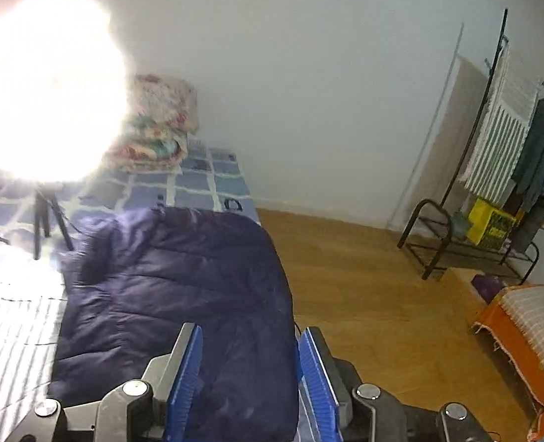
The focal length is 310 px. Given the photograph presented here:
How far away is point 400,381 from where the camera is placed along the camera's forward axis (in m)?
0.966

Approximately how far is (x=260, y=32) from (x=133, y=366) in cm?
155.3

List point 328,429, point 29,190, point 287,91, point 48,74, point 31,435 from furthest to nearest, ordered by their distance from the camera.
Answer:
1. point 287,91
2. point 29,190
3. point 48,74
4. point 328,429
5. point 31,435

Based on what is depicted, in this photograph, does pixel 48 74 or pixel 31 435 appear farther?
pixel 48 74

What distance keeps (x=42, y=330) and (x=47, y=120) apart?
0.393m

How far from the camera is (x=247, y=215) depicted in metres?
1.022

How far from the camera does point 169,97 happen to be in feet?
3.182

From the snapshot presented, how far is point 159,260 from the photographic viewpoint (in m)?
0.381

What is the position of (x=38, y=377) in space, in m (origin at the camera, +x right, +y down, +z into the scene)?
(-0.353, 0.232, 0.325)

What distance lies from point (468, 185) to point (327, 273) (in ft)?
3.494

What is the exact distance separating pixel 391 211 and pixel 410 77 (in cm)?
96.0

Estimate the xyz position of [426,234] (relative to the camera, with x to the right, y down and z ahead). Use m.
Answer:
(1.171, 0.083, 2.133)

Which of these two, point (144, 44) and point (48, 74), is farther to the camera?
point (144, 44)

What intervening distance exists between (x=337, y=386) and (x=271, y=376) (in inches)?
10.12

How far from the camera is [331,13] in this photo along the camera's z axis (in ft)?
4.487

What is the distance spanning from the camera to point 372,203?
2.057 m

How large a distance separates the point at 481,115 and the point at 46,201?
203.2cm

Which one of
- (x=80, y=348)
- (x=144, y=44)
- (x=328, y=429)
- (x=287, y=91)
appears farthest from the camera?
(x=287, y=91)

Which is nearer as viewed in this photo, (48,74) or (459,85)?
(48,74)

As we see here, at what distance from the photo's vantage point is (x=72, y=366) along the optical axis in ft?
0.774

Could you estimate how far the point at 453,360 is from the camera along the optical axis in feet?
3.674

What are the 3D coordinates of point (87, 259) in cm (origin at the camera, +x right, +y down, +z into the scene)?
(-23.3, 4.6, 34.1)

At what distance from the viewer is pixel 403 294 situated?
1.480 m
